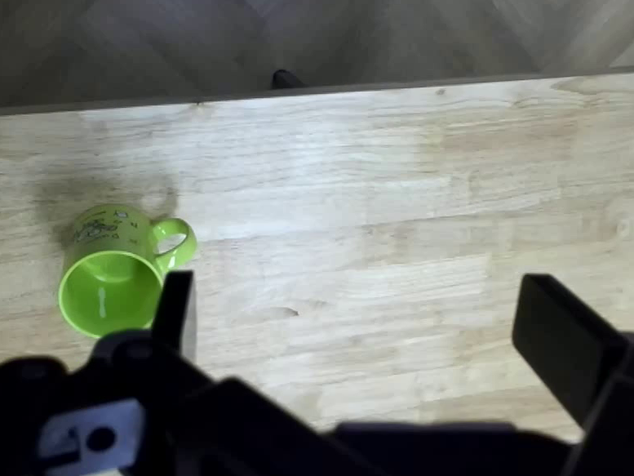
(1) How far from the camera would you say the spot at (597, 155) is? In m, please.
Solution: It's about 0.67 meters away.
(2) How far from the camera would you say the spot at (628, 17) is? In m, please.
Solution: It's about 1.39 meters away.
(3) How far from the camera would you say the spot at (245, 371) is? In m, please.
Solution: It's about 0.67 meters away.
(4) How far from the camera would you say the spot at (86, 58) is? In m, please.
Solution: It's about 1.10 meters away.
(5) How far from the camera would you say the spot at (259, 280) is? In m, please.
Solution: It's about 0.62 meters away.
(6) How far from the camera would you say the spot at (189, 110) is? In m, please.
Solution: It's about 0.52 meters away.
